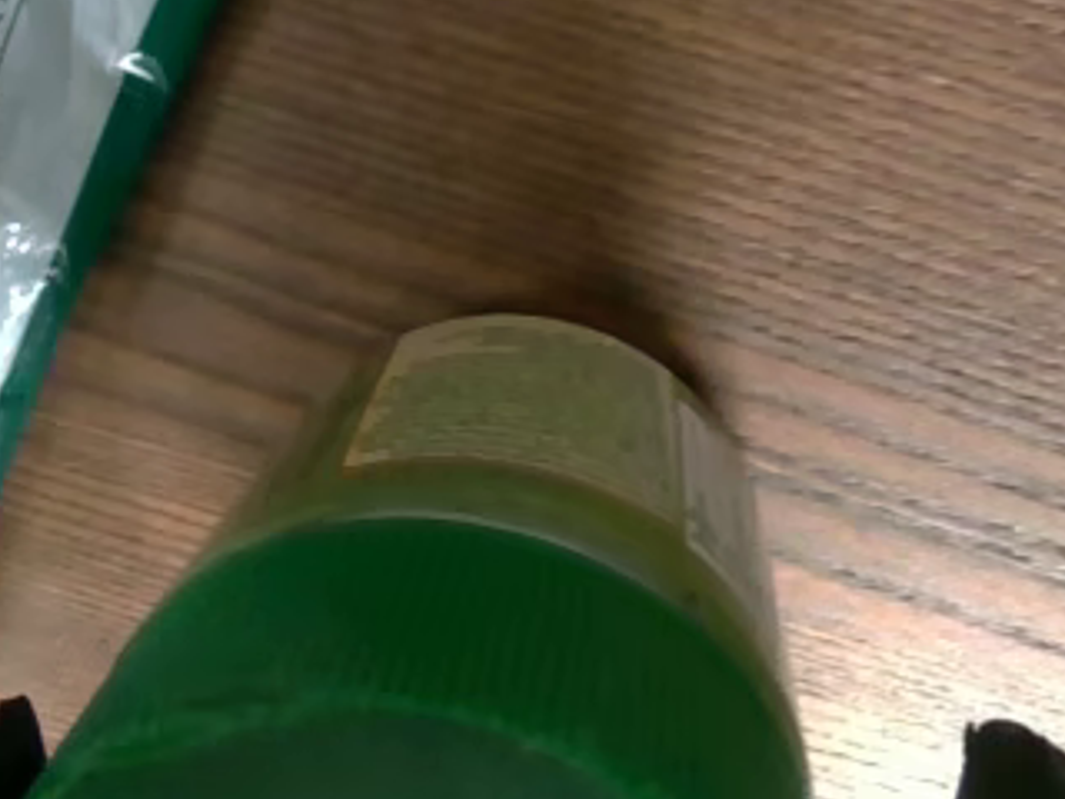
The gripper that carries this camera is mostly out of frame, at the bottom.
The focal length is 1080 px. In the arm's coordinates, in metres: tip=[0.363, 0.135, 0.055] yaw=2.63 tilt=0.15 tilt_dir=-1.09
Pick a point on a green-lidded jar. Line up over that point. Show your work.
Green-lidded jar: at (427, 770)
Where the gripper would land: (532, 476)
Offset right in the image ≈ 0.000 m
Offset up in the image ≈ 0.019 m (as if seen from straight overhead; perspective puts the point's pixel below the landing spot)
Image right, in the arm's axes = (cos(yaw), sin(yaw)) = (cos(2.63), sin(2.63)) = (-0.872, 0.490)
Image up, in the arm's axes = (-sin(yaw), cos(yaw)) = (-0.490, -0.872)
Move = offset right × image right + offset up × image up = 0.000 × (-0.872, 0.490) + 0.019 × (-0.490, -0.872) = (-0.009, -0.017) m
New position = tip + move = (0.363, 0.135) + (-0.009, -0.017) = (0.354, 0.118) m
Length of the move = √((-0.009)² + (-0.017)²) = 0.019 m
Lined up before moving (within 0.02 m)? 0.019 < 0.02, so yes
